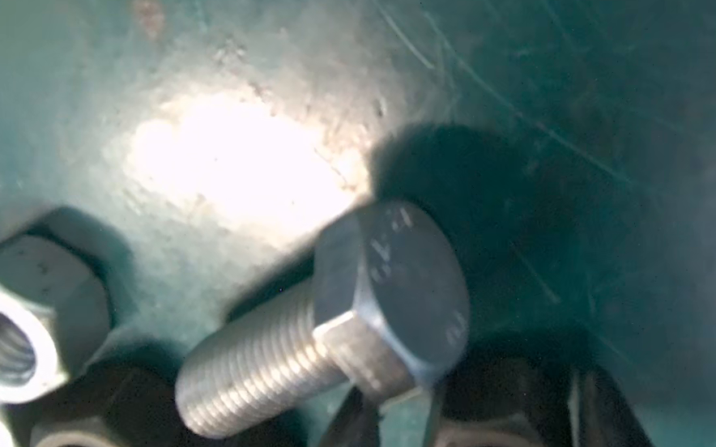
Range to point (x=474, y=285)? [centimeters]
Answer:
9.3 cm
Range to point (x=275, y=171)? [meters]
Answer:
0.093 m
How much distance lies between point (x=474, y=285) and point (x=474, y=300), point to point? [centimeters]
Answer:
0.3 cm
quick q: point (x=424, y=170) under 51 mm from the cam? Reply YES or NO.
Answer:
NO
